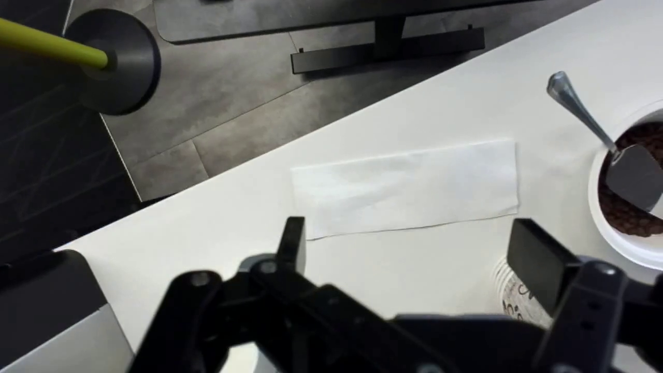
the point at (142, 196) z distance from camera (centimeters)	144.5
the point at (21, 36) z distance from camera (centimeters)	101.0
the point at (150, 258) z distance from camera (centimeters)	46.3
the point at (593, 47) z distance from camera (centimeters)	37.5
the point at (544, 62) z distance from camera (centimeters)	38.2
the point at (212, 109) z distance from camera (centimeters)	136.9
